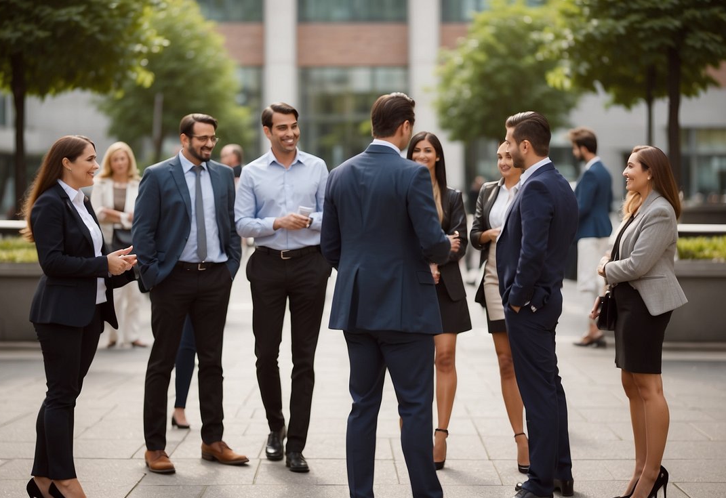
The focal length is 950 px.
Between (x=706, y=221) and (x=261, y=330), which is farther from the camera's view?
(x=706, y=221)

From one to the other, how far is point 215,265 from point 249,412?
1837mm

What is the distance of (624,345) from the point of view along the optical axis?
498cm

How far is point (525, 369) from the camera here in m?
4.87

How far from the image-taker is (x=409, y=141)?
5.13 m

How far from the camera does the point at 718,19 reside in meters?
11.6

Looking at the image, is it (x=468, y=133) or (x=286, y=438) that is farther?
(x=468, y=133)

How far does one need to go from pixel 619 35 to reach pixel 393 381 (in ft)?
28.4

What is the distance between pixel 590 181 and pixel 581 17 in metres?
3.35

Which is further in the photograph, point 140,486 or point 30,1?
point 30,1

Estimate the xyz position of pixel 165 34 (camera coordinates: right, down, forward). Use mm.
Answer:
(-6599, -7162, 31617)

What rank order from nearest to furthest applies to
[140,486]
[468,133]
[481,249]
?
[140,486] → [481,249] → [468,133]

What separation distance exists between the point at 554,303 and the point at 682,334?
6.11 metres

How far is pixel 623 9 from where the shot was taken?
11.8m

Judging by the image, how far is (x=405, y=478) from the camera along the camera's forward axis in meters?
5.48

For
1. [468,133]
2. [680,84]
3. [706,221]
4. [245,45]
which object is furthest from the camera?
[245,45]

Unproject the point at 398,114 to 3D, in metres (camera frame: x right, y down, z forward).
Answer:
(0.17, -0.64, 4.51)

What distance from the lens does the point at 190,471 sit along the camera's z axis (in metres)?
5.63

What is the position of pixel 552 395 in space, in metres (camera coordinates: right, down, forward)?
(0.97, 0.75, 4.86)

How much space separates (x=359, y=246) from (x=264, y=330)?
1583mm

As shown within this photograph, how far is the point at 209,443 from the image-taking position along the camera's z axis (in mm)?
5853

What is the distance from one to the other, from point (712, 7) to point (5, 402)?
913 centimetres

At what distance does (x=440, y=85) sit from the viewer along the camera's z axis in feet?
103
